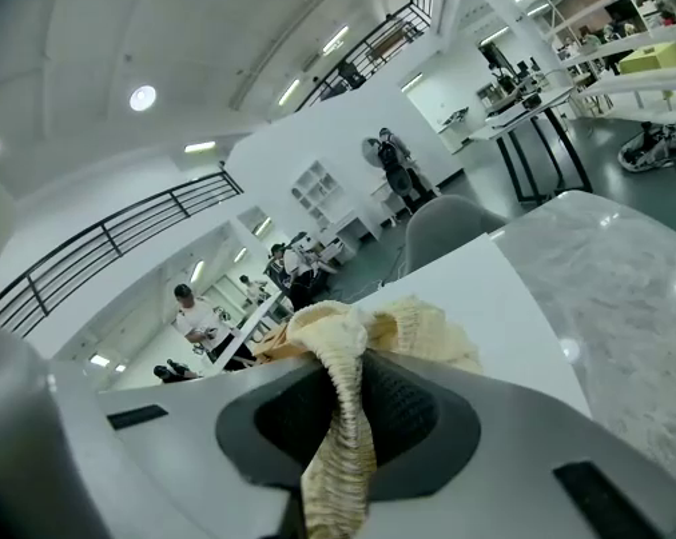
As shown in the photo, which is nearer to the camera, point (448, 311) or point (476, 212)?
point (448, 311)

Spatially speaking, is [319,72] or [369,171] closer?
[369,171]

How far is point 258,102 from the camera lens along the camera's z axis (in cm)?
579.3

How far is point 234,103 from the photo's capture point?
5198 mm

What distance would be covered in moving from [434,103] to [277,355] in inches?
255.42

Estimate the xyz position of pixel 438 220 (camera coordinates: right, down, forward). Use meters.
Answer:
(0.378, -0.181, 0.685)

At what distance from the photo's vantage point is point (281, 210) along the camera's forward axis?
4.467 m

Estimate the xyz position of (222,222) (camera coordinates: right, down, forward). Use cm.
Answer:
(-244.9, -95.9, 389.7)

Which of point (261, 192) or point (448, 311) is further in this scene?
point (261, 192)

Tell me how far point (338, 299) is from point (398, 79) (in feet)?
16.785

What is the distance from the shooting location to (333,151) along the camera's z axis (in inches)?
133.76

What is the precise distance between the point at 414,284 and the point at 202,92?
736.3 centimetres

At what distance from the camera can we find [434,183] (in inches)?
125.07

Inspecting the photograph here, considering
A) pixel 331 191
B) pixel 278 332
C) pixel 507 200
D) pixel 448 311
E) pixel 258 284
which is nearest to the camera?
pixel 448 311

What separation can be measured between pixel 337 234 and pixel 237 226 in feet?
7.319

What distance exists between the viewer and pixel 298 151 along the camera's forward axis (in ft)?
11.714

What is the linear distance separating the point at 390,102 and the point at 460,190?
191.6cm

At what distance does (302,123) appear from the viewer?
10.660ft

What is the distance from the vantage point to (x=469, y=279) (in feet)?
1.234

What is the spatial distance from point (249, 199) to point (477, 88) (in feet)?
22.097

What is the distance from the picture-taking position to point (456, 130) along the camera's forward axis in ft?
13.721

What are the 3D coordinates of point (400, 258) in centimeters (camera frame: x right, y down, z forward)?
(77.6, -13.7, 243.5)

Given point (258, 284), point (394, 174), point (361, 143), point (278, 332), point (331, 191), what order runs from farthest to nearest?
point (258, 284) → point (331, 191) → point (361, 143) → point (394, 174) → point (278, 332)
